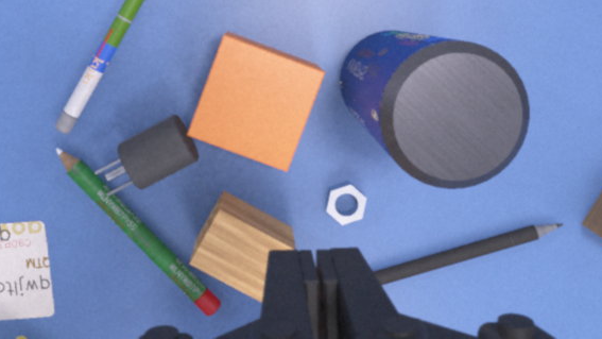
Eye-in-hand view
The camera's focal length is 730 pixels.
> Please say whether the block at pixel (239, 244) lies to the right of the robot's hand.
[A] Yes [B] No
B
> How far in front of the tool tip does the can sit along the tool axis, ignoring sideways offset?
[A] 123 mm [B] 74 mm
A
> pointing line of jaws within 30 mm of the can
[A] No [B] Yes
A
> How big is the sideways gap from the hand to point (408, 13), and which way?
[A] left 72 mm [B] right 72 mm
B
